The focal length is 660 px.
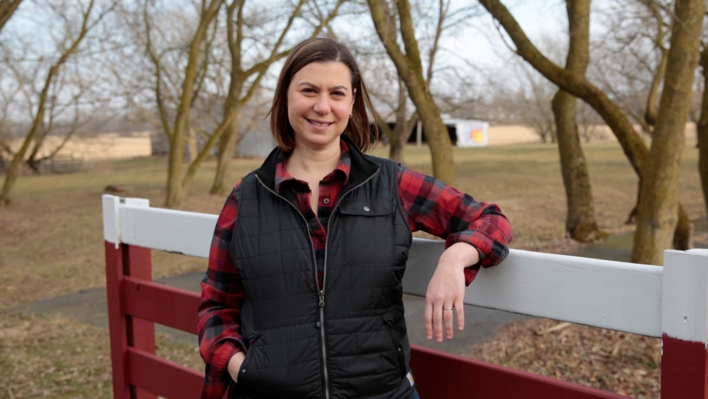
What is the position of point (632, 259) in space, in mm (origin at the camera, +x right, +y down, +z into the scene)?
(2581, 553, 6152)

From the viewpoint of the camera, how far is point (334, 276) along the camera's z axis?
67.7 inches

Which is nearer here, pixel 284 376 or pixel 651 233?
pixel 284 376

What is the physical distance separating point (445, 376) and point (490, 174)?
2494 centimetres

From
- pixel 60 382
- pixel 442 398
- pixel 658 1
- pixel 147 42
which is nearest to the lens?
pixel 442 398

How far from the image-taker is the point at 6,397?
449 centimetres

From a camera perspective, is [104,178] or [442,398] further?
[104,178]

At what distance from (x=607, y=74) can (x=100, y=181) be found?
2263 centimetres

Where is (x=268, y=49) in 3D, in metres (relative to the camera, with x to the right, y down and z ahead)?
(-2.34, -4.11, 18.17)

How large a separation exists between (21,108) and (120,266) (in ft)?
85.0

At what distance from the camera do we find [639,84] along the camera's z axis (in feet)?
84.0

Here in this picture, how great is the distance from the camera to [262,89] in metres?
23.3

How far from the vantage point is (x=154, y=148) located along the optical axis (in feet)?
174

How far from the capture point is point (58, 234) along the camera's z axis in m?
13.5

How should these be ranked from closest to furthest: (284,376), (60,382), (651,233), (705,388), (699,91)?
(705,388), (284,376), (60,382), (651,233), (699,91)

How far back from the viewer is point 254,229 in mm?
1786

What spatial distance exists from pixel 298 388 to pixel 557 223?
12.0 m

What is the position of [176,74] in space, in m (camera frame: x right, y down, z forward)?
(-6.27, -4.39, 23.39)

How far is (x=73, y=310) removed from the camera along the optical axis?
279 inches

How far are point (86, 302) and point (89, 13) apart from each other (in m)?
10.3

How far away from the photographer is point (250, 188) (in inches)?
73.5

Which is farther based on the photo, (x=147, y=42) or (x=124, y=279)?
(x=147, y=42)

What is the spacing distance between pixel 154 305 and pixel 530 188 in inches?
752
